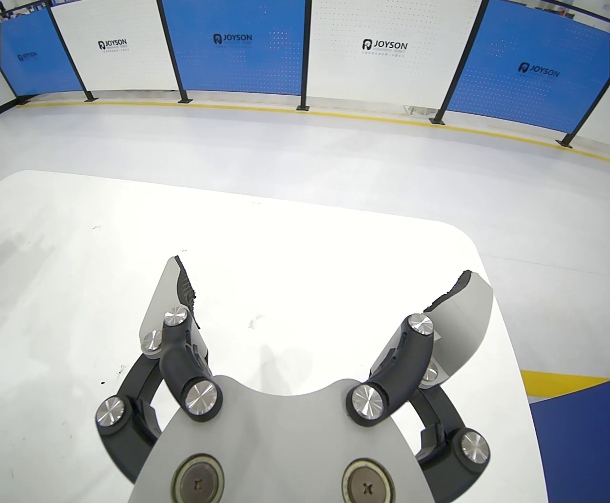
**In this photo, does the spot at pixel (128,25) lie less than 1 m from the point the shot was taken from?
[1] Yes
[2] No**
[2]

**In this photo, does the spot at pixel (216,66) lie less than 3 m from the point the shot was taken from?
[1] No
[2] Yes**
[2]

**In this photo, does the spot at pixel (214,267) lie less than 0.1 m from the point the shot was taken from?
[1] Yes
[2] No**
[2]

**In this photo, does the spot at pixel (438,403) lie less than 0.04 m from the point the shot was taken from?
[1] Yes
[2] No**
[2]

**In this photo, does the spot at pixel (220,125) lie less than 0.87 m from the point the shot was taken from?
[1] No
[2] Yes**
[1]

